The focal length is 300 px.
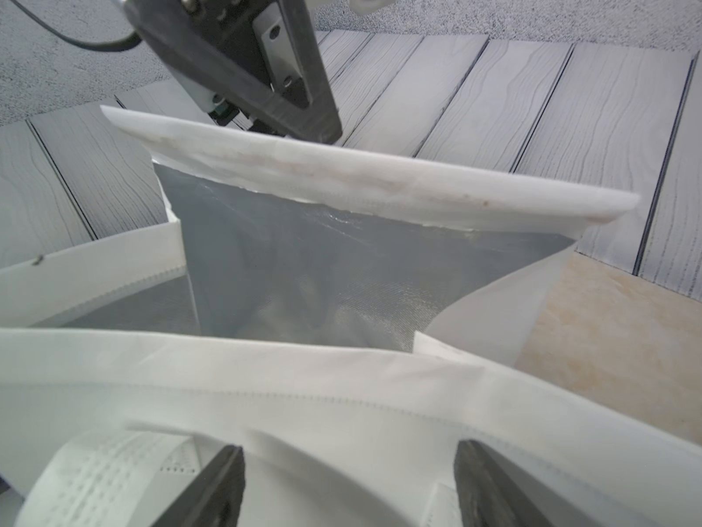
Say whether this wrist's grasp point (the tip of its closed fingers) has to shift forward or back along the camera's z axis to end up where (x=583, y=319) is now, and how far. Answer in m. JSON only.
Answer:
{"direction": "forward", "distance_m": 0.287}

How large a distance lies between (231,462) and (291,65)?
0.452 ft

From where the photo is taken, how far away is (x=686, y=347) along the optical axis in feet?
1.132

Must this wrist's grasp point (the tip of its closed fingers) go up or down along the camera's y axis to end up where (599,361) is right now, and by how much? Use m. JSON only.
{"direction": "down", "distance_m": 0.050}

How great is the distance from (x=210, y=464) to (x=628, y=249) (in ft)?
1.820

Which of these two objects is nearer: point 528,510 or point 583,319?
point 528,510

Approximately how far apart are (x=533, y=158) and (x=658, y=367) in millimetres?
300

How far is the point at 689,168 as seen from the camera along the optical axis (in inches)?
14.35

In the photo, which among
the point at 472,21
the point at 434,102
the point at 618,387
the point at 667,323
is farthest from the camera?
the point at 434,102

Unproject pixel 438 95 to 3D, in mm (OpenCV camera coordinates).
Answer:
(155, -277, 546)

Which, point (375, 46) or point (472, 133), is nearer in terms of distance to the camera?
point (472, 133)

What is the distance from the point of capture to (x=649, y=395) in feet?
1.016

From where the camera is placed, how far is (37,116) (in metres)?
0.506

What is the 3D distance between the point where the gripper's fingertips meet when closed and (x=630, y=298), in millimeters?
478

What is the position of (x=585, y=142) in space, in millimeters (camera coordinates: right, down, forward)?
(323, -154, 424)

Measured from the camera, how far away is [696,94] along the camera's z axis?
35.4 cm

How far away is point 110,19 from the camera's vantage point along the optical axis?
0.517 m

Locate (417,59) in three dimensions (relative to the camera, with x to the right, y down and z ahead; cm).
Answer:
(11.9, -34.0, 55.6)

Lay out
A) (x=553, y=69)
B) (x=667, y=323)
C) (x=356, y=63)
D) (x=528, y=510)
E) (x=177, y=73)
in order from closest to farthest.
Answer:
(x=528, y=510) → (x=177, y=73) → (x=667, y=323) → (x=553, y=69) → (x=356, y=63)

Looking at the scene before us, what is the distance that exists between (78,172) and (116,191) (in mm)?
58

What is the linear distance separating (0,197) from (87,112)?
0.192 metres

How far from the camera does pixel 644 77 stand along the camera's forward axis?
376mm

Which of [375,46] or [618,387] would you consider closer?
[618,387]

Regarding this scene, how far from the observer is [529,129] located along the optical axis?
463 mm

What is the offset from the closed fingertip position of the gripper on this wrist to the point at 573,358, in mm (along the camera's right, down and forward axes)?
(262, 48, 253)

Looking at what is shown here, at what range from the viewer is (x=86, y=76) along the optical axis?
1.728 feet

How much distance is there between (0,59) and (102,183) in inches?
7.49
